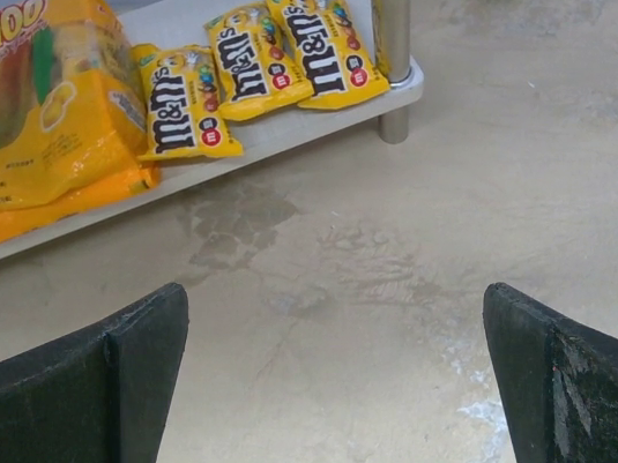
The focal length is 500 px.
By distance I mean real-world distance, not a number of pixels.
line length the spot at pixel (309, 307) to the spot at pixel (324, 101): 14 centimetres
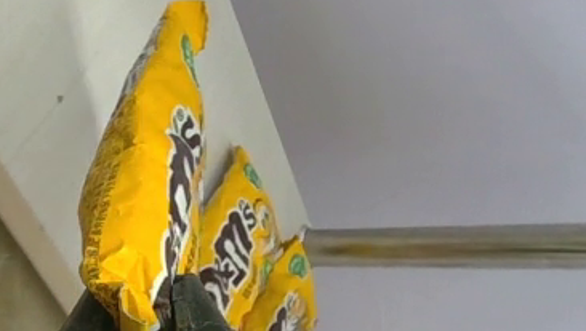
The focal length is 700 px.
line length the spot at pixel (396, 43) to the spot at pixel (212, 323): 42 centimetres
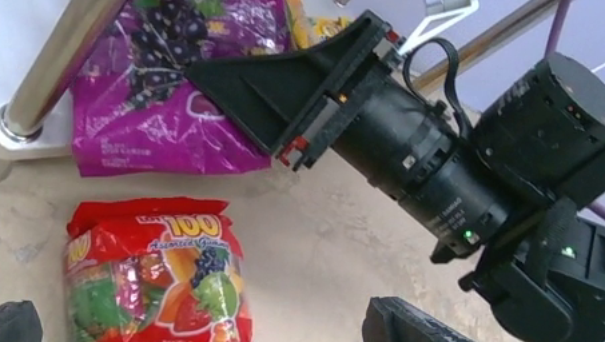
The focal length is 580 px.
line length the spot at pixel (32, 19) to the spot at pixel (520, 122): 34 centimetres
